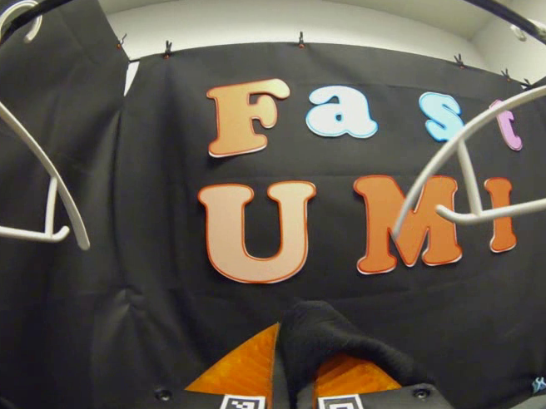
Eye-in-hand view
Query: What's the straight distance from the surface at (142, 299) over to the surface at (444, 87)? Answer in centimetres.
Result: Straight line: 139 centimetres.
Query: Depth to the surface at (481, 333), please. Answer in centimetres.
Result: Roughly 56 centimetres from the viewpoint.
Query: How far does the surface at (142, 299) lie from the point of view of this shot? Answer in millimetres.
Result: It's 695 millimetres away.
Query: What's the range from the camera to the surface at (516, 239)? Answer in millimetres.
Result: 633 millimetres.
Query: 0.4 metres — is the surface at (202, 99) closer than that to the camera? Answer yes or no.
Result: no
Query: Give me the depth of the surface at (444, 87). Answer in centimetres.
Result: It's 81 centimetres away.
